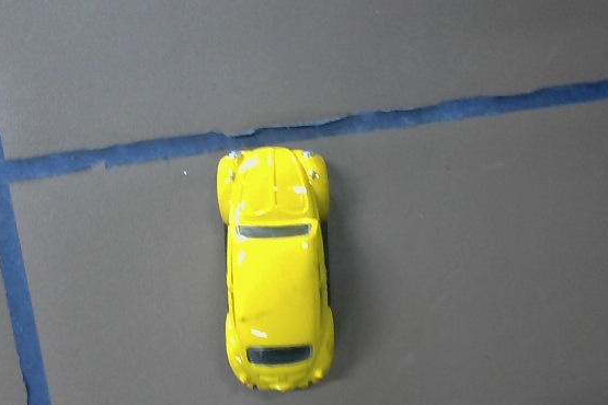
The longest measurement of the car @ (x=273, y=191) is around 10 cm.
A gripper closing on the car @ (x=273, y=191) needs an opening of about 4 cm.
